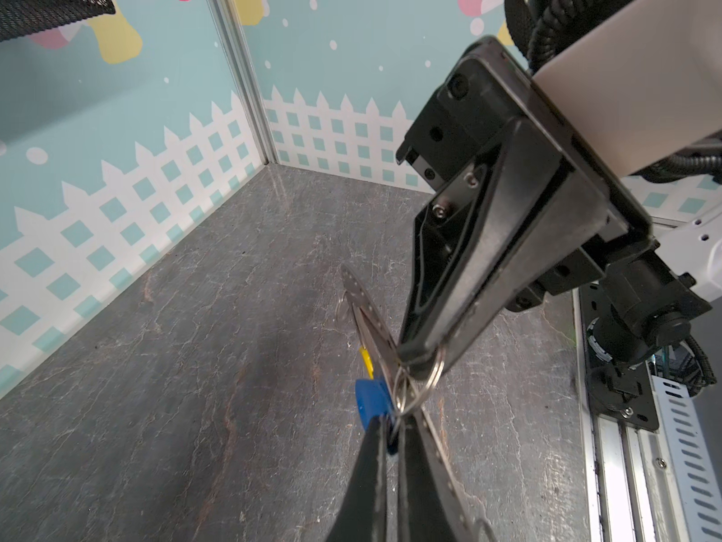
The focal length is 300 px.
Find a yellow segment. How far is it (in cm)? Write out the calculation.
Position in the image: (119, 42)
Endpoints: (98, 46), (132, 27)
Span in pixels = sqrt((132 - 98)^2 + (46 - 27)^2) = 39 px
True span: about 5.8 cm
Depth = focal length * true span / span in pixels = 300 * 5.8 / 39 = 44.6 cm
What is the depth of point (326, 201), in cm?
65.7
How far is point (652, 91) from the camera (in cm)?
8.8
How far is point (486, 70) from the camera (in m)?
0.103
